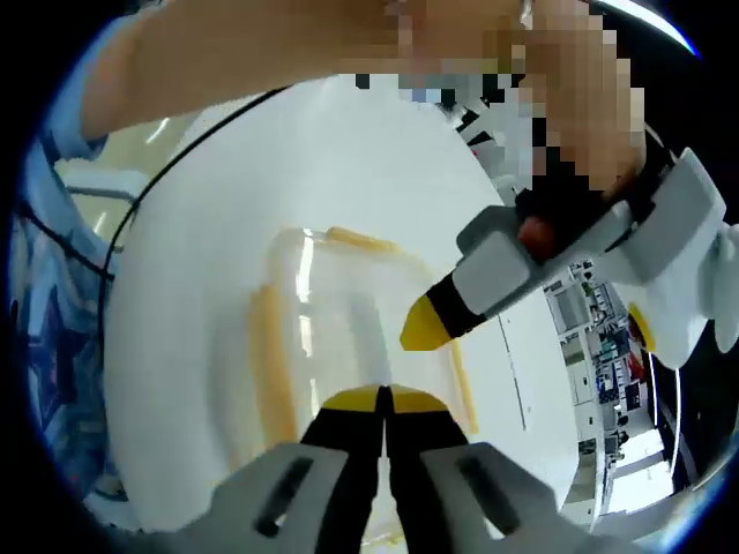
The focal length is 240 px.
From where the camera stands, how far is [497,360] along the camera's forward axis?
380 mm

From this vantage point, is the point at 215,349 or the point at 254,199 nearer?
the point at 215,349

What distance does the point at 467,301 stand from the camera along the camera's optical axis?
9.4 centimetres

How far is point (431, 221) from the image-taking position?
0.437 meters

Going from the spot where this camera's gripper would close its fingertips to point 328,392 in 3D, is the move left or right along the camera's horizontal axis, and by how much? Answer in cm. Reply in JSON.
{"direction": "left", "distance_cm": 5.7}

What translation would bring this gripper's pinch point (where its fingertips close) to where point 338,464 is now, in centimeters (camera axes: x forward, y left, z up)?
(-7.9, 2.3, 0.8)

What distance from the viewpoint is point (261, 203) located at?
218 millimetres

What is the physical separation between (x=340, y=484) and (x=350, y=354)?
174 mm

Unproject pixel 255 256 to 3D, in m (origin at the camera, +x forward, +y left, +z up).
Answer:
(0.193, 0.113, 0.020)

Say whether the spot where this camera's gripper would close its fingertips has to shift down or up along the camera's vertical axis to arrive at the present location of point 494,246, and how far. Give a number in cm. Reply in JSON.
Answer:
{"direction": "up", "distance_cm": 6.7}

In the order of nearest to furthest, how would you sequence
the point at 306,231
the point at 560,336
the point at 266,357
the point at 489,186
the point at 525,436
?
the point at 266,357
the point at 306,231
the point at 525,436
the point at 489,186
the point at 560,336

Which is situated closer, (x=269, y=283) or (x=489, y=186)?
(x=269, y=283)

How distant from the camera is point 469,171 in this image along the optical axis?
94.0 cm

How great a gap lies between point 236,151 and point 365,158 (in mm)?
232

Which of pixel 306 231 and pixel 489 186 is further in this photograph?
pixel 489 186

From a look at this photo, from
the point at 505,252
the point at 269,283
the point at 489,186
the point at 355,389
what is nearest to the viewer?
the point at 505,252

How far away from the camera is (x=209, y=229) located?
0.170 m

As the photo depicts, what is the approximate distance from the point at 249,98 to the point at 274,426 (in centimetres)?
44.6

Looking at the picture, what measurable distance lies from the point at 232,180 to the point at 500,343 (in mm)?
491

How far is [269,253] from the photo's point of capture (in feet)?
0.669

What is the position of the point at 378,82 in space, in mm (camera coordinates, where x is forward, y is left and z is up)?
(836, 25, 898)

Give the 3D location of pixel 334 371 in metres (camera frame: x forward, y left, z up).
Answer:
(0.196, 0.042, -0.078)

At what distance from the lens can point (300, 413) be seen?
0.160 meters

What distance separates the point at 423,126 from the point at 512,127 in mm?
2476

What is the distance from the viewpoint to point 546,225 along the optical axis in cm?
6.5

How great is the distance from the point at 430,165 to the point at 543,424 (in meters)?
0.738

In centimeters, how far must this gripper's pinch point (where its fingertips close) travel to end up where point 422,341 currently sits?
2.6
